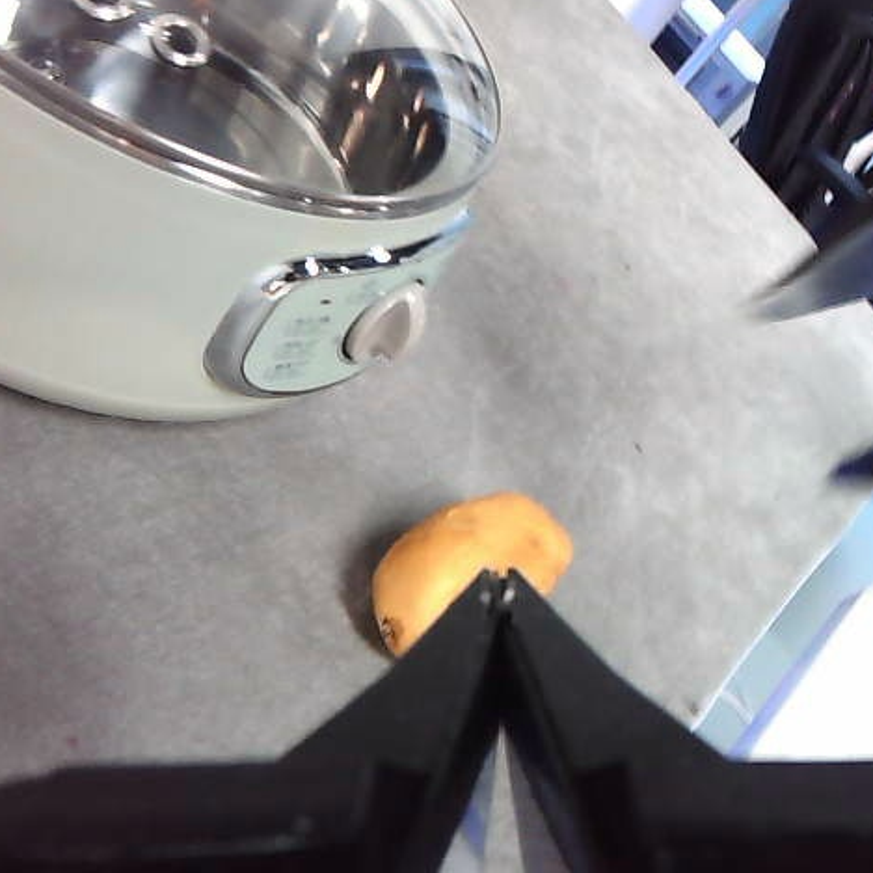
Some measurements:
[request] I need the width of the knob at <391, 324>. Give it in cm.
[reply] Roughly 3.7 centimetres.
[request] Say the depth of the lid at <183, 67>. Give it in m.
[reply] Looks like 0.388 metres.
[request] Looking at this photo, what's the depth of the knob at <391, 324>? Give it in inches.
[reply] I'd estimate 12.5 inches.
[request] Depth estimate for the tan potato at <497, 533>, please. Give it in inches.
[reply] Depth: 14.1 inches.
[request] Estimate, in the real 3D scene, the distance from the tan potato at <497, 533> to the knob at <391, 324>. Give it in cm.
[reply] Looks like 10.1 centimetres.
